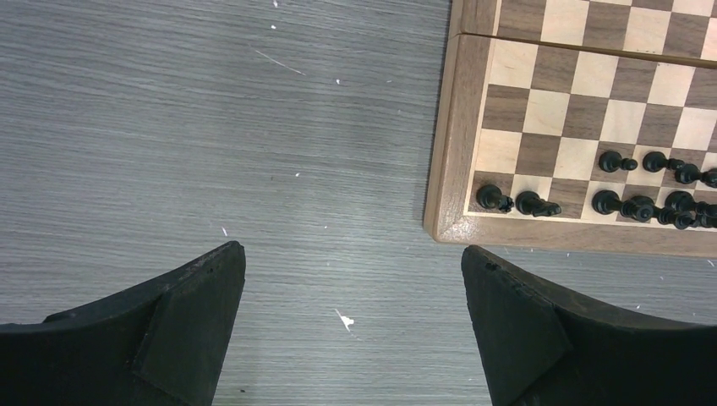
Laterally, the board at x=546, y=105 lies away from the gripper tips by 13.4 centimeters right.
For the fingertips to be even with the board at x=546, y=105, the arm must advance 13.4 centimeters.
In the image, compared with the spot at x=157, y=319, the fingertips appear higher.
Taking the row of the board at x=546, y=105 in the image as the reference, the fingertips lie below it.
